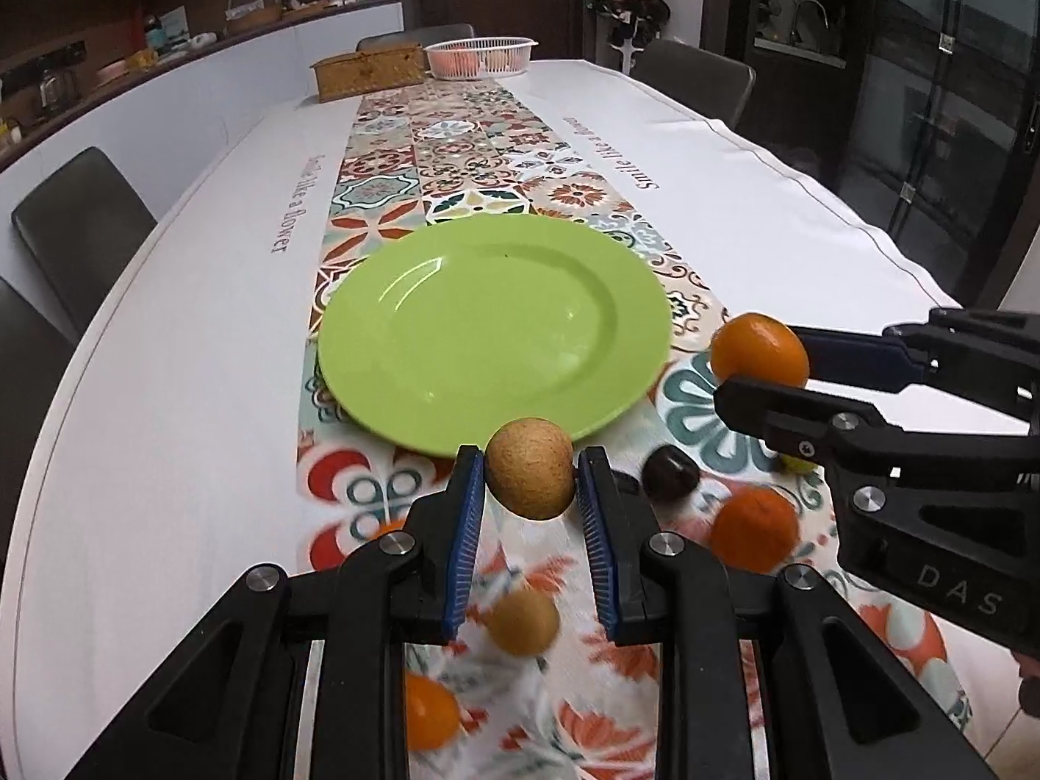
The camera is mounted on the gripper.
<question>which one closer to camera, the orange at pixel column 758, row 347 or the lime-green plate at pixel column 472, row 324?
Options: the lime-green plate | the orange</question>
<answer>the orange</answer>
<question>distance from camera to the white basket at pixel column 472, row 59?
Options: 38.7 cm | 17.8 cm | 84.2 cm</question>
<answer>84.2 cm</answer>
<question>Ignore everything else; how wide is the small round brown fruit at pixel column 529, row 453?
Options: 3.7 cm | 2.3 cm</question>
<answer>2.3 cm</answer>
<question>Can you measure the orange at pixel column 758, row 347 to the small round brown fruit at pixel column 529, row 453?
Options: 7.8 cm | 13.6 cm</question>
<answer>7.8 cm</answer>
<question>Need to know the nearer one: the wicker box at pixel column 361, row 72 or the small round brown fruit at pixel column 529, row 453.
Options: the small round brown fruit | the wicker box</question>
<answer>the small round brown fruit</answer>
